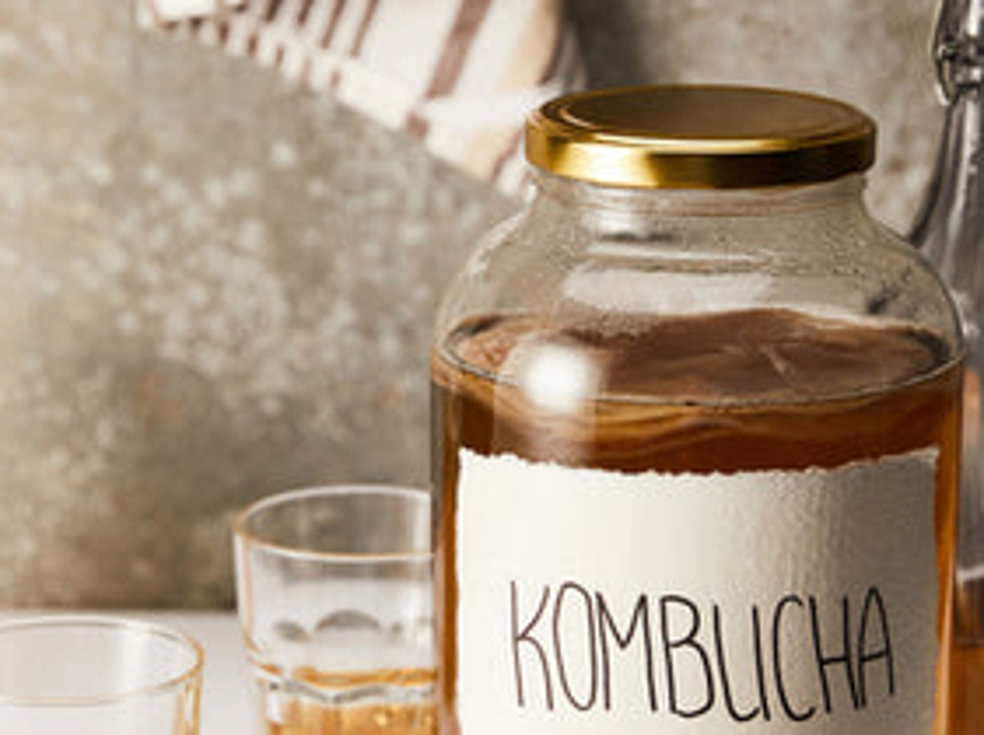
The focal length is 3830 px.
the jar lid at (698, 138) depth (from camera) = 103 centimeters
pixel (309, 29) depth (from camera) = 141 centimeters
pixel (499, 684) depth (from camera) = 107 centimeters
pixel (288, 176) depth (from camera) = 148 centimeters
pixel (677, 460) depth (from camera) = 104 centimeters
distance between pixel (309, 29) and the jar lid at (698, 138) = 40 centimeters
